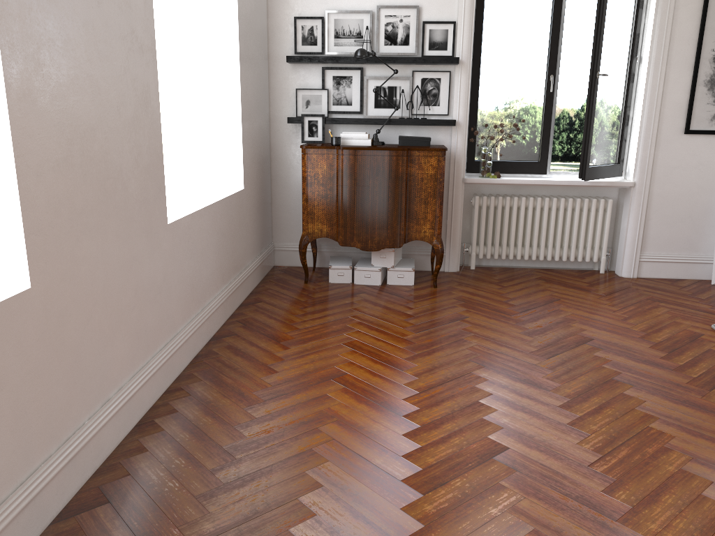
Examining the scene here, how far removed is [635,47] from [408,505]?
490cm

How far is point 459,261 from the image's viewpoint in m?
6.00

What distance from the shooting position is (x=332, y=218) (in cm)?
533

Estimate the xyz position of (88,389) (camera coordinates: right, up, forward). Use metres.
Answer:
(-1.11, -0.45, 2.56)

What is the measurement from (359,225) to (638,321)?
232cm

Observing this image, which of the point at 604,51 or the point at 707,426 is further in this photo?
the point at 604,51

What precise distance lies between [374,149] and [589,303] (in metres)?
2.16

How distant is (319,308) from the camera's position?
15.8 feet

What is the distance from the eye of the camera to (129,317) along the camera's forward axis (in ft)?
9.61

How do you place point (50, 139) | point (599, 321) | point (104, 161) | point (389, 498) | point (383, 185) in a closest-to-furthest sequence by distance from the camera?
point (50, 139) → point (389, 498) → point (104, 161) → point (599, 321) → point (383, 185)

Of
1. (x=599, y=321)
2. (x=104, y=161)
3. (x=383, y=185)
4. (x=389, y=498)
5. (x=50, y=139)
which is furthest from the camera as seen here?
(x=383, y=185)

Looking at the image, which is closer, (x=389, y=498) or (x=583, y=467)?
(x=389, y=498)

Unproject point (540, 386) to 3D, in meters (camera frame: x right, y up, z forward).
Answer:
(1.03, -0.60, 3.49)

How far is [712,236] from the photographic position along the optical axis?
18.9ft

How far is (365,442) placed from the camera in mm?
2879

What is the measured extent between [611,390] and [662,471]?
0.82 m

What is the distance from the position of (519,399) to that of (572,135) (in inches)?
255

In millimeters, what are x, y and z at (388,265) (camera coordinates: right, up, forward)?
(274, 141, 5468)

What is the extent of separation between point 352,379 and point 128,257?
1407 mm

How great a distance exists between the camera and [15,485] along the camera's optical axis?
6.85ft

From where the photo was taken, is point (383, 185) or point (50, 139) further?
point (383, 185)

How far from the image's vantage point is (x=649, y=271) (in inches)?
231

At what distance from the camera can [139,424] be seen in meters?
3.01
